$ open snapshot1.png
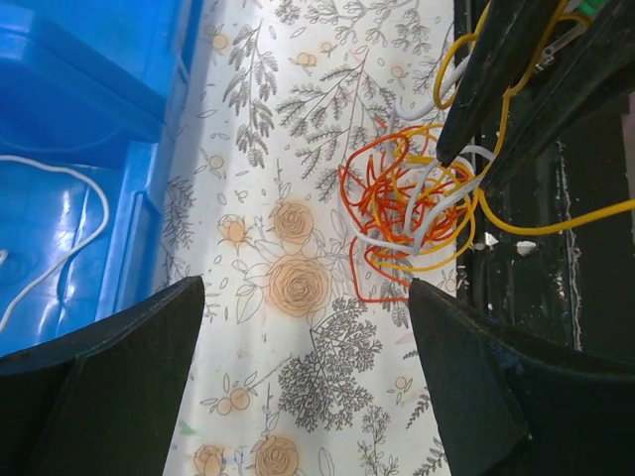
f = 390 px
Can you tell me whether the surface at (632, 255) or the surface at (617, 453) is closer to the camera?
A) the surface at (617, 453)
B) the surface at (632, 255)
A
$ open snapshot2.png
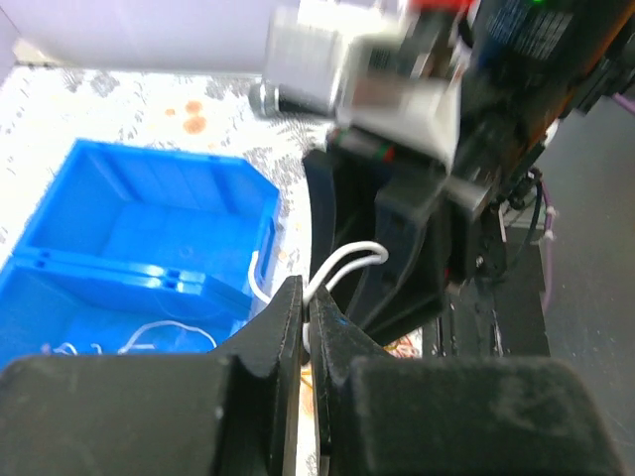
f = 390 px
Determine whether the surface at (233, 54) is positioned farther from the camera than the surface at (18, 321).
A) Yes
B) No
A
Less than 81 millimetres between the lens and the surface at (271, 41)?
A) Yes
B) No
B
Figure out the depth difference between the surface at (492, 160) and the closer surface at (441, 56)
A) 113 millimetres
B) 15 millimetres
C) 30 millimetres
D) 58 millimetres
D
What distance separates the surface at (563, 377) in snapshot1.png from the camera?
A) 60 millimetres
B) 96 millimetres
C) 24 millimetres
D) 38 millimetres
A
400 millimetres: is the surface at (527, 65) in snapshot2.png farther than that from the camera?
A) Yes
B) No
B
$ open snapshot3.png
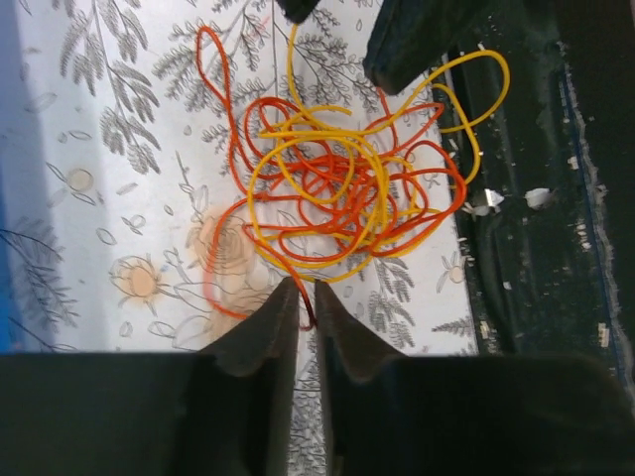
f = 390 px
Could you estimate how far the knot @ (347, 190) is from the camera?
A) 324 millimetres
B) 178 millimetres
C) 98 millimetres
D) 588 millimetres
B
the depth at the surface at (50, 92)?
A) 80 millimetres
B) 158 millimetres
B
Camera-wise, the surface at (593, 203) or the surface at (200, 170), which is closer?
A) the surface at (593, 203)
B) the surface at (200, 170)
B
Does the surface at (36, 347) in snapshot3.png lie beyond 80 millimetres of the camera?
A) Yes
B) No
A
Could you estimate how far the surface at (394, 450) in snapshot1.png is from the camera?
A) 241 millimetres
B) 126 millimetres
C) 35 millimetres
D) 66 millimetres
A
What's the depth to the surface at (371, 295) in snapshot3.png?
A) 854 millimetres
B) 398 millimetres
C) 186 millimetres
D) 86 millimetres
C
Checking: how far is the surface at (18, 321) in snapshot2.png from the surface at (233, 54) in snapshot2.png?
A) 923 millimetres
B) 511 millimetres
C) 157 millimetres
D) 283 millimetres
B
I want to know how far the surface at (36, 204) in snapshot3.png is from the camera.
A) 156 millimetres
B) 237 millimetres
A
